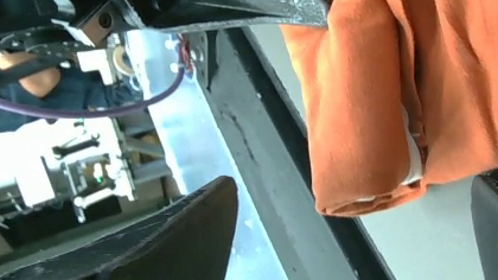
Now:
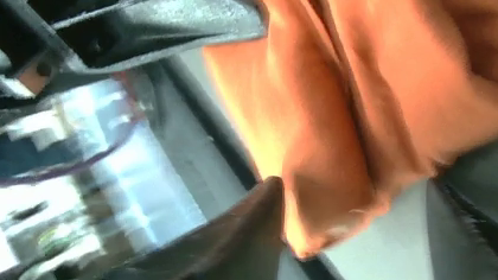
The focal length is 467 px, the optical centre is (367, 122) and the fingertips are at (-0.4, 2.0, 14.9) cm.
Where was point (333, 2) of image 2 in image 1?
out of view
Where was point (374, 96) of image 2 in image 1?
[458, 67]
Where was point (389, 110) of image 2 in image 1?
[475, 85]
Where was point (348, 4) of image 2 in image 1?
out of view
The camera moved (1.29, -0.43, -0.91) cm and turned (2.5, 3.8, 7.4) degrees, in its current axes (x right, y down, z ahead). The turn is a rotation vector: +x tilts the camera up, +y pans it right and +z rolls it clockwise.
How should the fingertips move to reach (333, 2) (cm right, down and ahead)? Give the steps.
In image 1: out of view, so can't triangulate
Depth by eye ≈ 13.5 cm
Right of the camera = (x − centre x) × depth ÷ focal length = (333 − 367) × 13.5 ÷ 467 = -1.0 cm
Down from the camera = (y − centre y) × depth ÷ focal length = (2 − 122) × 13.5 ÷ 467 = -3.5 cm
From the fingertips = (right, down, depth) − fingertips = (-1.0, -3.5, 13.5) − (-0.4, 2.0, 14.9) = (-0.6, -5.5, -1.4) cm
Would closing now pinch that exact spot? no
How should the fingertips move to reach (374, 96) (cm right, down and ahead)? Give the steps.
In image 1: (458, 67)
Lens distortion: small
Corrected for the turn = (458, 67) rotated by (-2.5, -3.8, -7.4) degrees = (420, 79)
Disparity in x = 420 − 374 = 46 px
Pixels from centre = 420 − 367 = 53 px
Depth = (focal length × move right − pixels from centre × move ahead) ÷ disparity = (467 × 1.29 − 53 × (-0.91)) ÷ 46 = (602.43 − (-48.23)) ÷ 46 = 650.66 ÷ 46 = 14.1 cm
Right of the camera = (x − centre x) × depth ÷ focal length = (374 − 367) × 14.1 ÷ 467 = 0.2 cm
Down from the camera = (y − centre y) × depth ÷ focal length = (96 − 122) × 14.1 ÷ 467 = -0.8 cm
From the fingertips = (right, down, depth) − fingertips = (0.2, -0.8, 14.1) − (-0.4, 2.0, 14.9) = (0.6, -2.8, -0.8) cm
Would closing now pinch that exact spot? no
